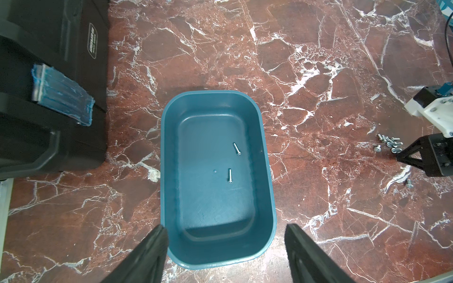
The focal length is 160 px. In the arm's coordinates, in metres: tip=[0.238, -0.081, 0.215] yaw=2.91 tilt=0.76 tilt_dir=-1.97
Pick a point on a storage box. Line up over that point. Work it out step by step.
Storage box: at (163, 151)
Where the gripper would land: (208, 203)
Error right in the picture ≈ -0.072 m
Error up in the picture ≈ 0.073 m
Picture right, in the arm's axes = (cos(yaw), sin(yaw)) = (cos(2.91), sin(2.91)) = (-0.973, 0.230)
Picture up, in the arm's axes = (-sin(yaw), cos(yaw)) = (-0.230, -0.973)
Move = error right × picture right + error up × picture up = -0.072 × (-0.973, 0.230) + 0.073 × (-0.230, -0.973) = (0.053, -0.088) m
Target = tip + move = (0.238, -0.081) + (0.053, -0.088) = (0.291, -0.169) m
Length of the move = √(0.053² + (-0.088)²) = 0.103 m
Lined up already (within 0.02 m)? 0.103 ≥ 0.02, so no
